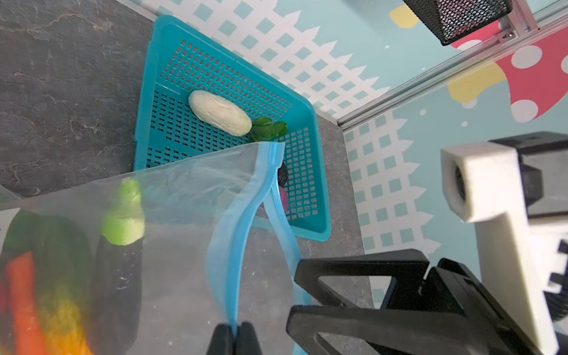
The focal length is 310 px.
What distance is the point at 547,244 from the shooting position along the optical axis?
164 mm

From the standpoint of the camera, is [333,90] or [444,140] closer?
[444,140]

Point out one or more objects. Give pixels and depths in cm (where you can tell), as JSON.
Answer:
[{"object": "teal basket", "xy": [149, 89], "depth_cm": 35.7}, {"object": "white radish", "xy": [219, 112], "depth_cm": 52.6}, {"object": "orange carrot", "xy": [30, 331]}, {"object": "light-blue zipper", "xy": [228, 242]}, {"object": "zip-top bag", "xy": [179, 233]}]

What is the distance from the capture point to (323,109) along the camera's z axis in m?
0.933

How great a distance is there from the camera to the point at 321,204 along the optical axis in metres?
0.570

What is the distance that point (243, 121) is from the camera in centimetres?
56.3

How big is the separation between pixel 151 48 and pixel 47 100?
5.87 inches

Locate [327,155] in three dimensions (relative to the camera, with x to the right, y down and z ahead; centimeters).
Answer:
(10.5, -5.6, 83.7)

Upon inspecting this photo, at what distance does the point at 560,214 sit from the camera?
6.15 inches

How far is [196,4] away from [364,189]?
2.020ft

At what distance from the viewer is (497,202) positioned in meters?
0.154

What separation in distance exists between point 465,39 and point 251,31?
479 millimetres

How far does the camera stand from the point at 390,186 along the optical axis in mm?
869

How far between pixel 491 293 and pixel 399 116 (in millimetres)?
763

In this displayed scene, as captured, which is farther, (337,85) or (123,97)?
(337,85)

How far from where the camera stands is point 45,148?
339 millimetres

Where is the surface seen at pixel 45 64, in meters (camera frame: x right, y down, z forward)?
(-0.318, -0.142, 0.364)

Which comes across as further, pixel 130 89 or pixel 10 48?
pixel 130 89
